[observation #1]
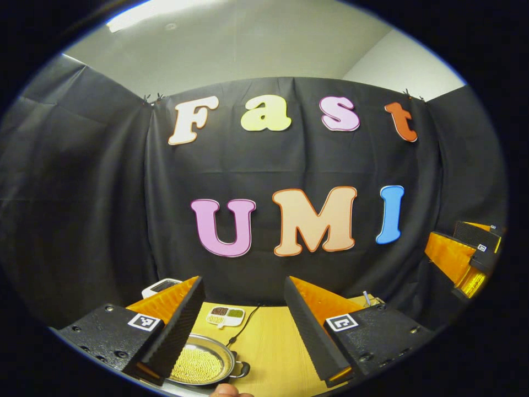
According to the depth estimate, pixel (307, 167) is 63 centimeters from the camera.
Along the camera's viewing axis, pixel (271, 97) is 69 centimeters out.
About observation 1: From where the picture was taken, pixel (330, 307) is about 9 centimeters away.
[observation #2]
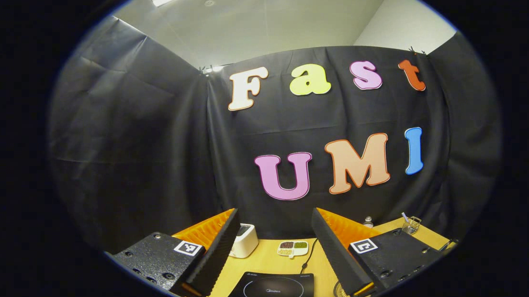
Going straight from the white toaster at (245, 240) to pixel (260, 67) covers 109 centimeters.
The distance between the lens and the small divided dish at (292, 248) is 60 centimeters.
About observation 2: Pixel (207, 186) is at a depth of 80 centimeters.
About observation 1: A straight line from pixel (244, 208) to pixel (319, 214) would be 28 centimeters long.
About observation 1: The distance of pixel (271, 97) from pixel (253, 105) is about 10 centimeters.
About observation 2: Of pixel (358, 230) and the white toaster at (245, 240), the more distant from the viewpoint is the white toaster at (245, 240).
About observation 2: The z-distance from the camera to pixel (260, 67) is 85 centimeters.
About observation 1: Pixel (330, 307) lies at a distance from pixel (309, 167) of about 60 centimeters.
